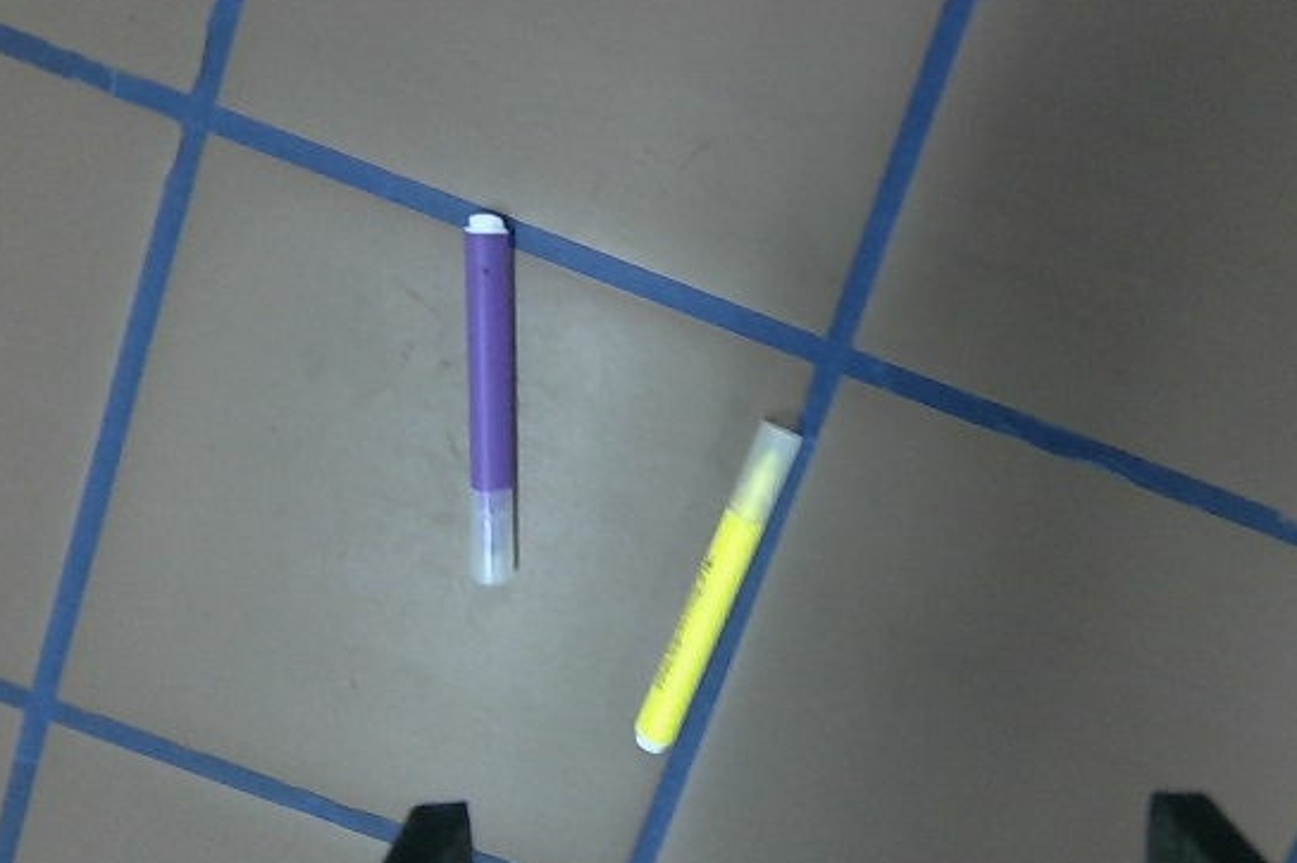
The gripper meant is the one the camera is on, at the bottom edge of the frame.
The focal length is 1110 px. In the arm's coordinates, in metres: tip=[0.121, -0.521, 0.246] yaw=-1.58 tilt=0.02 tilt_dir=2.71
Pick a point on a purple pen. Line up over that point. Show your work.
Purple pen: at (489, 253)
Where the gripper would land: (761, 492)
Offset right in the image ≈ -0.094 m
Offset up in the image ≈ 0.089 m
Image right, in the arm's axes = (cos(yaw), sin(yaw)) = (cos(-1.58), sin(-1.58)) = (-0.009, -1.000)
Image up, in the arm's axes = (-sin(yaw), cos(yaw)) = (1.000, -0.009)
Move = offset right · image right + offset up · image up = -0.094 · (-0.009, -1.000) + 0.089 · (1.000, -0.009) = (0.090, 0.093) m
Goal = tip + move = (0.121, -0.521) + (0.090, 0.093) = (0.211, -0.428) m
Length of the move = √(0.090² + 0.093²) = 0.129 m
Lined up already (within 0.02 m)? 0.129 ≥ 0.02, so no
